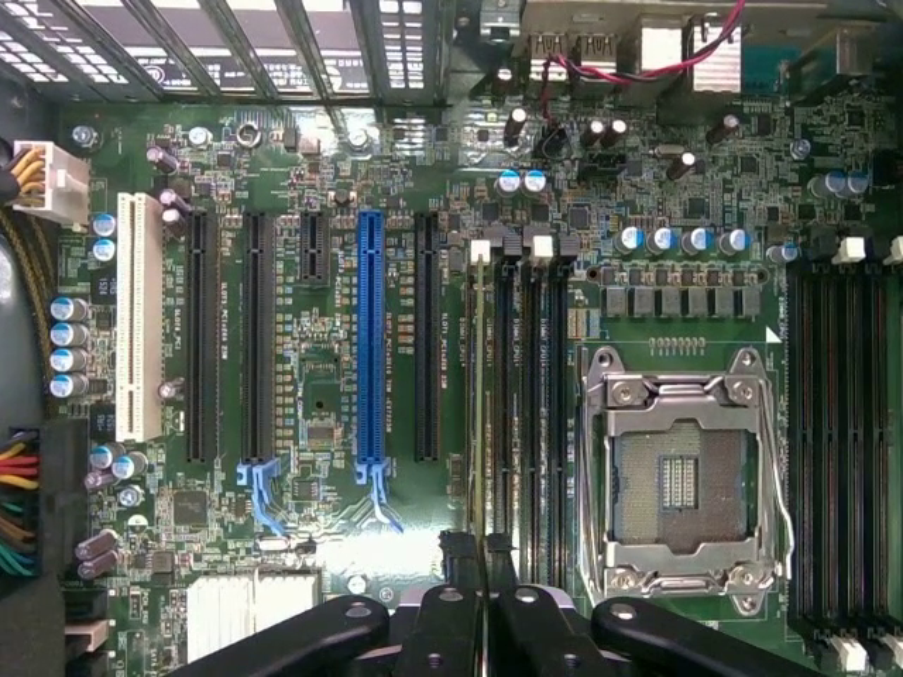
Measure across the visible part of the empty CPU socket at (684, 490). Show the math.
Physical span: about 8.3 cm
Edges: (683, 593), (686, 372)
Span in the image = sqrt((686 - 683)^2 + (593 - 372)^2) = 221 px
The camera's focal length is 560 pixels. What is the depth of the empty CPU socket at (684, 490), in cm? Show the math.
Depth = focal length * physical span / span in the image = 560 * 8.3 / 221 = 21.0 cm
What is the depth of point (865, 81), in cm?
21.6
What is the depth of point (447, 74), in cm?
19.2
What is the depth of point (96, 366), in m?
0.199
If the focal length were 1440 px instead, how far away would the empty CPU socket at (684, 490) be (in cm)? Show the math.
Depth = focal length * physical span / span in the image = 1440 * 8.3 / 221 = 54.1 cm
